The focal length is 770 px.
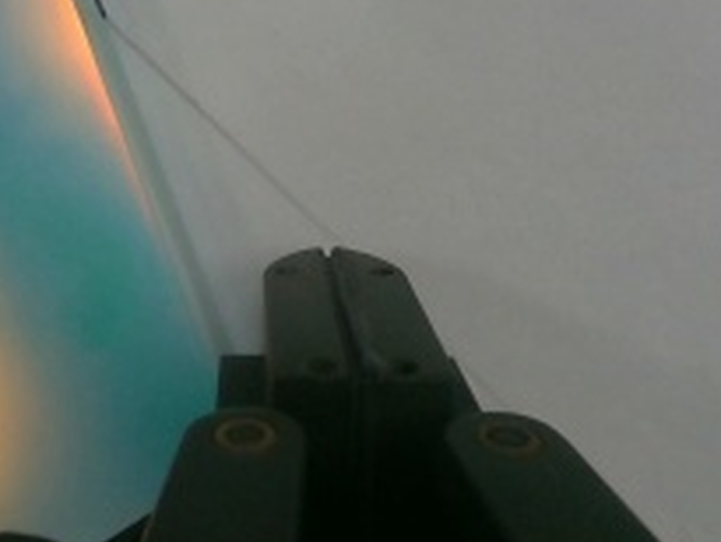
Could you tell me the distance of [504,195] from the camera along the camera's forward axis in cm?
11.7

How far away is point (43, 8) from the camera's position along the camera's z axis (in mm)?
118

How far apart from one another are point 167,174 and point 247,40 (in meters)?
0.025

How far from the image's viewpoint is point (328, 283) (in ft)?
0.298

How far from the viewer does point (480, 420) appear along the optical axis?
75 millimetres

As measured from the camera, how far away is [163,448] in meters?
0.100

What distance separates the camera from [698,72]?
4.77 inches

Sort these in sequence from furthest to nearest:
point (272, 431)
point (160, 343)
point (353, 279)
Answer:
point (160, 343) > point (353, 279) > point (272, 431)

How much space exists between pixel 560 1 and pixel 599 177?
0.028m

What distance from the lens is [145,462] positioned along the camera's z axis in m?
0.100

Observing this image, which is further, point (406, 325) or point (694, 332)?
point (694, 332)

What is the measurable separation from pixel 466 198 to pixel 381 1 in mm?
34

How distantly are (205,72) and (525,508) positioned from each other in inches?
3.29

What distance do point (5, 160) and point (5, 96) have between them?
11 millimetres

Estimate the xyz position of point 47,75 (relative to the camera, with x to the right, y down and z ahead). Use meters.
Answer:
(-0.050, -0.031, 0.117)

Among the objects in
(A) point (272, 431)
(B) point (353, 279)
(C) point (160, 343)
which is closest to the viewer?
(A) point (272, 431)

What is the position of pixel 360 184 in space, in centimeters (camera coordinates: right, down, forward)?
(0.0, -1.3, 11.7)

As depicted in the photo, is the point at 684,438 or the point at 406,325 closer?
the point at 406,325

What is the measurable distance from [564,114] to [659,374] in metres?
0.040

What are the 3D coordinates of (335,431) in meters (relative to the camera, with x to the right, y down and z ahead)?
(-0.003, 0.016, 0.075)

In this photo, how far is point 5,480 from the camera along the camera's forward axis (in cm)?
10.3

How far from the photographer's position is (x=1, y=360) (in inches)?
4.31
